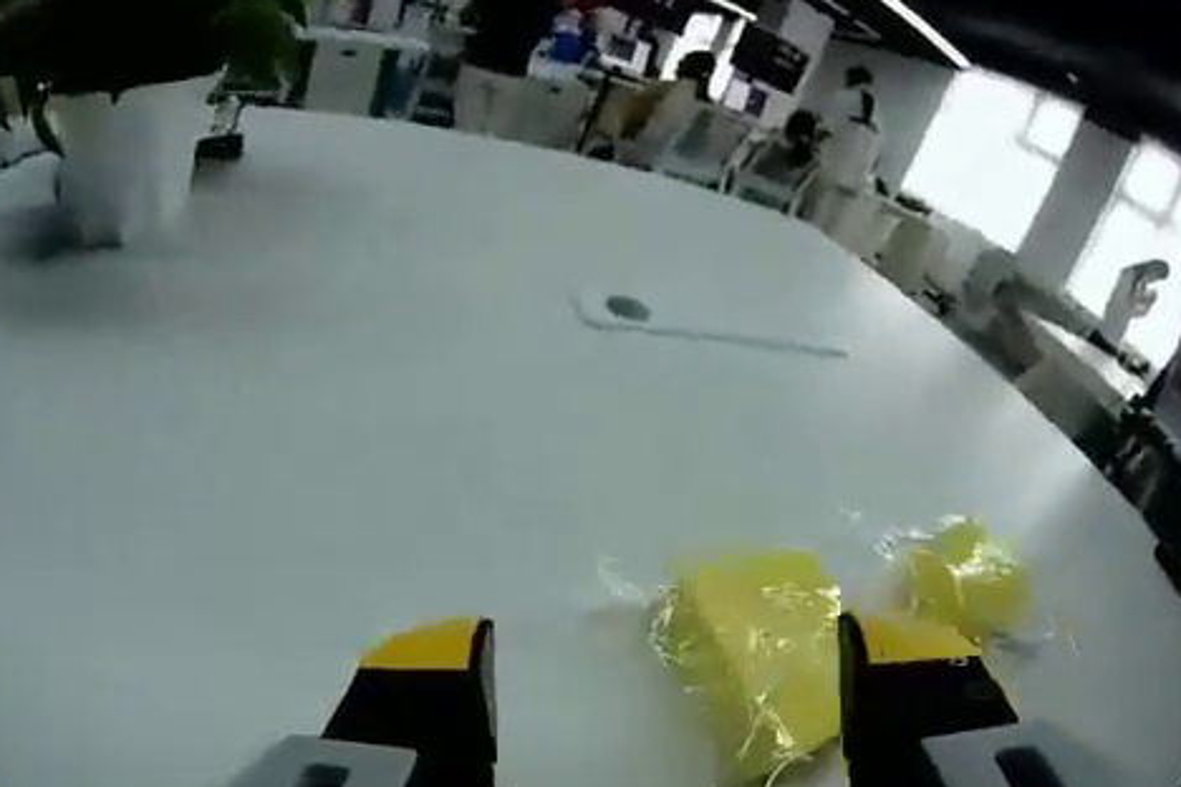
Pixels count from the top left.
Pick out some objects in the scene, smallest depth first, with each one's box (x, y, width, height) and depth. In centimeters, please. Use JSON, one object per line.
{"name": "yellow plastic-wrapped package", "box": [654, 550, 186, 237], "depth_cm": 17.9}
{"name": "yellow plastic-wrapped package", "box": [893, 517, 139, 124], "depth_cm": 25.0}
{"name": "office chair", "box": [616, 83, 88, 86], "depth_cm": 238.4}
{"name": "office chair", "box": [651, 103, 101, 86], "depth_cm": 256.5}
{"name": "office chair", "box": [729, 136, 91, 78], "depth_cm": 313.3}

